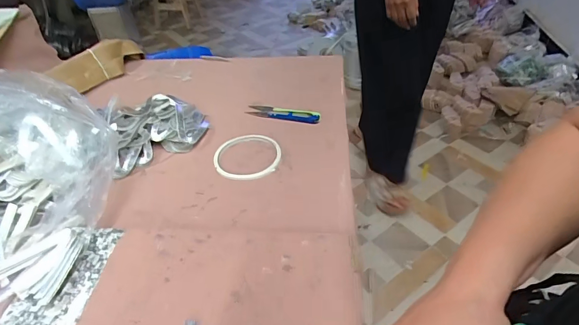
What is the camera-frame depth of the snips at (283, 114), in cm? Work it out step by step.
Edge pixels: (249, 107), (320, 117)
True size parallel to the image plane: about 11.1 cm
Apparent size = sqrt((320 - 249)^2 + (117 - 107)^2) = 72 px
Focal length: about 370 px
Distance = focal length * true size / apparent size = 370 * 11.1 / 72 = 57.0 cm
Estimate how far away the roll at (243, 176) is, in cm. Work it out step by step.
Edge pixels: (212, 157), (281, 157)
True size parallel to the image plane: about 9.3 cm
Apparent size = 281 - 212 = 69 px
Distance = focal length * true size / apparent size = 370 * 9.3 / 69 = 49.9 cm
